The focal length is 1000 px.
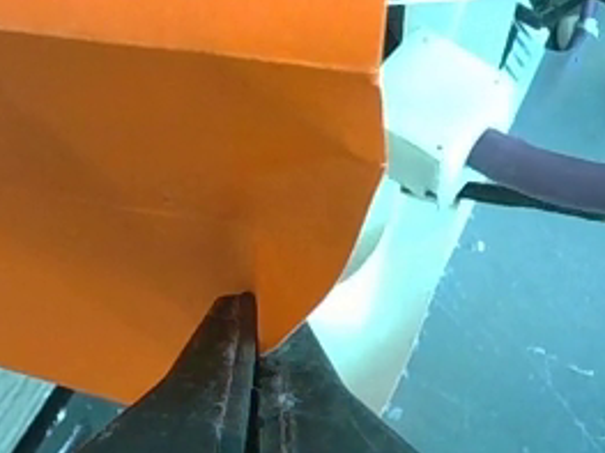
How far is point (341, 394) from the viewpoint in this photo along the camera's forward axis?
0.101 m

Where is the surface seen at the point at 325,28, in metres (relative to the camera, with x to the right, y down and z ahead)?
(0.002, -0.019, 0.097)

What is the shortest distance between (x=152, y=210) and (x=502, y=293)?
1.323 feet

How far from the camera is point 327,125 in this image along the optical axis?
0.342 ft

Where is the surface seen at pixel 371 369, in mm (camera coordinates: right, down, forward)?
(30, 63, 445)

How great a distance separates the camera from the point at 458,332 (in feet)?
1.593

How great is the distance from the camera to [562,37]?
56.9 cm

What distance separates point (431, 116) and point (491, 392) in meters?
0.371

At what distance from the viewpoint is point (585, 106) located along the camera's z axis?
0.580m

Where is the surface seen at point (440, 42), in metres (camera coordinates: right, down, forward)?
(0.021, -0.028, 0.150)

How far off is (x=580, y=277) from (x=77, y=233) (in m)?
0.457

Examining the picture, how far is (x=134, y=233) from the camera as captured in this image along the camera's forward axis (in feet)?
0.435

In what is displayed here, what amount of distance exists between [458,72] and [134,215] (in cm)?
5.3

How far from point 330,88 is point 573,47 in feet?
1.672

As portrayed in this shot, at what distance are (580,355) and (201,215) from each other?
0.456 m

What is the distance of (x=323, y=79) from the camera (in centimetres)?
9.8

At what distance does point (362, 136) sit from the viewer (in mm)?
106

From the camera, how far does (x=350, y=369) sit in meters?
0.437
